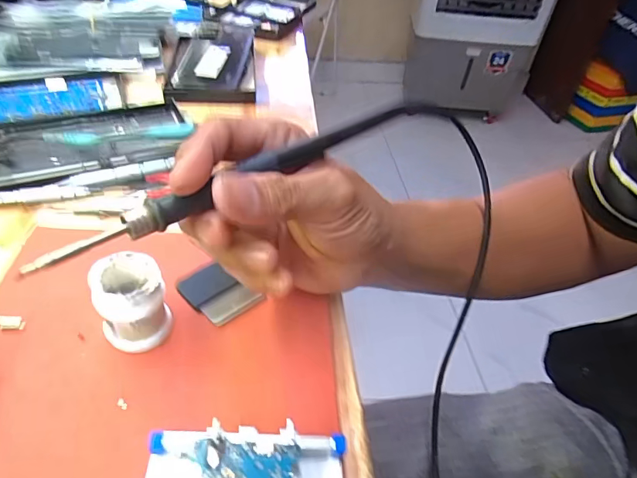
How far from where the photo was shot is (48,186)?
0.309 meters

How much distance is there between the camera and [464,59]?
1688mm

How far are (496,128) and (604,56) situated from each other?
456 mm

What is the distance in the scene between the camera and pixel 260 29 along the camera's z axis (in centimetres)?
59.8

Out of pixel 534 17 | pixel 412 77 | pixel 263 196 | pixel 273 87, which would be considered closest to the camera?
pixel 263 196

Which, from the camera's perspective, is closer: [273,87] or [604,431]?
[604,431]

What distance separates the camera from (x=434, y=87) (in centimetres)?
177.4

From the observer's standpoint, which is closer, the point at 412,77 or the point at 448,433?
the point at 448,433

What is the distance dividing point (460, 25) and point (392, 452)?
5.350ft

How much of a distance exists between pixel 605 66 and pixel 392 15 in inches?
32.14

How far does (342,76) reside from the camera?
2.012 m

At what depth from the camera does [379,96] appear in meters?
2.187

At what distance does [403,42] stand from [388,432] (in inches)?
75.94

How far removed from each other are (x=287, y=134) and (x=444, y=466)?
0.262 m

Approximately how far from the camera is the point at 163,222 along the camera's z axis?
168 mm

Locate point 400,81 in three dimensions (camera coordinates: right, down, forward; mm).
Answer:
(379, -748, 2155)

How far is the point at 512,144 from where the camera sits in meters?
2.064

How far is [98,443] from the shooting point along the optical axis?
7.26 inches

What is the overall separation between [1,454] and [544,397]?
14.89 inches

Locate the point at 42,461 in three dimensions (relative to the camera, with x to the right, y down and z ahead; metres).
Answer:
(-0.117, 0.094, 0.175)

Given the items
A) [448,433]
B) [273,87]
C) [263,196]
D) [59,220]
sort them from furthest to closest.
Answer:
[273,87] > [448,433] > [59,220] > [263,196]

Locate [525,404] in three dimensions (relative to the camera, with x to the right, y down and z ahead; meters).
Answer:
(0.164, 0.133, 0.363)

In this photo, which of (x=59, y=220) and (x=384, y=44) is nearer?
(x=59, y=220)
